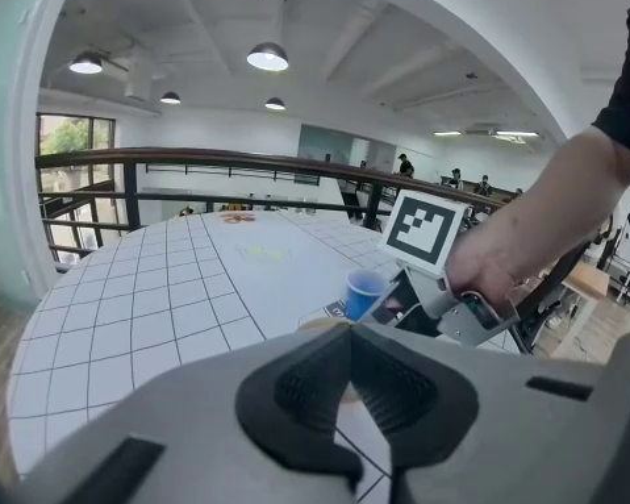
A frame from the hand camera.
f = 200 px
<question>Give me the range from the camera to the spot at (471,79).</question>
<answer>87.4 in</answer>
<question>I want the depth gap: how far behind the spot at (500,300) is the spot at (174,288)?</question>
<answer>9.4 in</answer>
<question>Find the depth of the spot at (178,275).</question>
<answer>15.7 in</answer>
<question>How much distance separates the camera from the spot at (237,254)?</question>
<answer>20.1 in</answer>
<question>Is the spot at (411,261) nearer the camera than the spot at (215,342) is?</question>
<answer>yes</answer>
